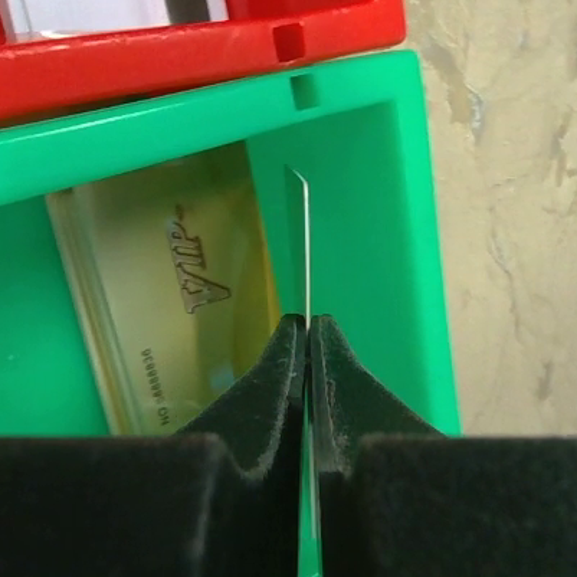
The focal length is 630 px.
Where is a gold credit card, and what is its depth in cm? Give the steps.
Location: (160, 232)
Edge pixels: (79, 321), (270, 269)
Apparent span = √((270 - 79)² + (321 - 269)²) = 198 px
True span ≈ 5.9 cm
Depth = focal length · true span / apparent span = 630 · 5.9 / 198 = 18.8 cm
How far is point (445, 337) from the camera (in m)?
0.164
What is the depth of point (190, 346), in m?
0.188
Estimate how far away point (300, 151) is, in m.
0.166
